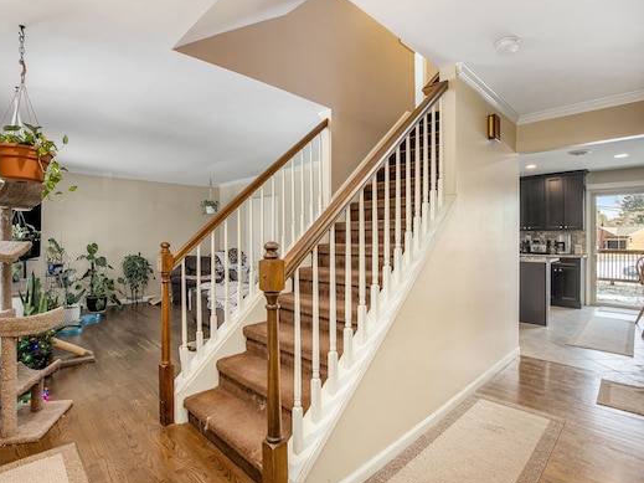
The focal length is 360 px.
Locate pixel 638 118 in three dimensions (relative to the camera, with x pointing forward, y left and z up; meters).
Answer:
(3.08, -2.60, 1.01)

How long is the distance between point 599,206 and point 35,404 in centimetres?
856

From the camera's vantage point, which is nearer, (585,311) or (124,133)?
(124,133)

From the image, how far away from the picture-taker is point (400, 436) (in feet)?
6.94

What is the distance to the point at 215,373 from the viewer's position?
2.43 metres

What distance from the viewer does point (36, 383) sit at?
230 centimetres

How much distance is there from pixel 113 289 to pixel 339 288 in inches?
214

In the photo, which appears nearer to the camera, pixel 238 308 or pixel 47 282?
pixel 238 308

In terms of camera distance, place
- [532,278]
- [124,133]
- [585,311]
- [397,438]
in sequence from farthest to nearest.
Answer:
[585,311] > [532,278] > [124,133] > [397,438]

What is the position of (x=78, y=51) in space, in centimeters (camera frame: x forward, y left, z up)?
(228, 160, 125)

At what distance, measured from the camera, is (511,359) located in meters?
3.67

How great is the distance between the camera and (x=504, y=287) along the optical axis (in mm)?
3494

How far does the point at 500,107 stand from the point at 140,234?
21.5 ft

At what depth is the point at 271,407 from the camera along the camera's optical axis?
1.52 metres

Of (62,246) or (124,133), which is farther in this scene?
(62,246)

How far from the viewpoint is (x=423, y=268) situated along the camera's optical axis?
228 centimetres

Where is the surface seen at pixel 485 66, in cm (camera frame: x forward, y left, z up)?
(260, -116, 124)

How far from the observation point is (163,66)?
2.51 metres

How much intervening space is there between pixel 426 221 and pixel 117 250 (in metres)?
6.34

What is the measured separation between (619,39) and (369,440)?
9.05ft

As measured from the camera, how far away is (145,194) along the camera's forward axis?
279 inches

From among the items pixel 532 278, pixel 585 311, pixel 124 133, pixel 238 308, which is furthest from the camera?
pixel 585 311

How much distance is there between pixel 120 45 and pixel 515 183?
11.7 ft
